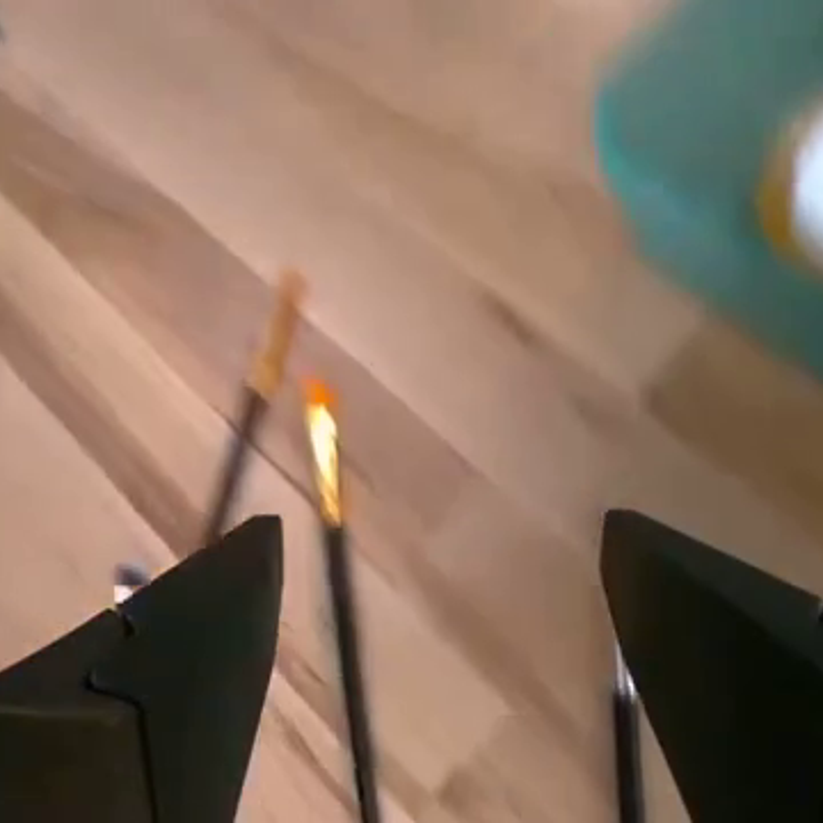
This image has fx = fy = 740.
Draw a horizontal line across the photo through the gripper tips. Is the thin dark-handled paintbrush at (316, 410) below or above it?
Above.
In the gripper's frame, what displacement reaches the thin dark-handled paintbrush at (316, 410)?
3.2 cm to the left / 2.8 cm down / 12.7 cm forward.
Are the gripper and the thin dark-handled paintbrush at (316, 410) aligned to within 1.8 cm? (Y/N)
N.
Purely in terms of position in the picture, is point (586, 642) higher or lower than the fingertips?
Lower.
